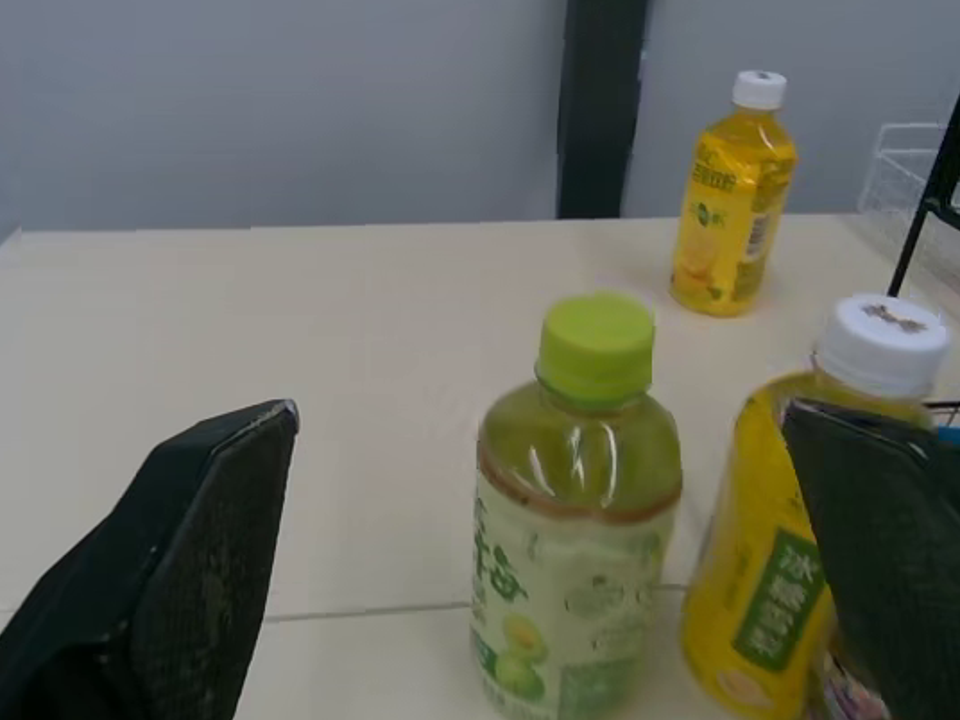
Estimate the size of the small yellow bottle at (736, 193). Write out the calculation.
Actual size ~ 15.9 cm
Opposite edges: (708, 315), (765, 72)
Size in the image = sqrt((765 - 708)**2 + (315 - 72)**2) = 250 px
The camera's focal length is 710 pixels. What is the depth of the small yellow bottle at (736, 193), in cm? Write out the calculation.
Depth = focal length * actual size / size in the image = 710 * 15.9 / 250 = 45.2 cm
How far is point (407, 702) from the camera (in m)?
0.255
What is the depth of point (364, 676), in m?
0.263
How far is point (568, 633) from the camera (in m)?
0.215
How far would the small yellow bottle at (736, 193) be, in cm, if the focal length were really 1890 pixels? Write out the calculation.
Depth = focal length * actual size / size in the image = 1890 * 15.9 / 250 = 120.2 cm
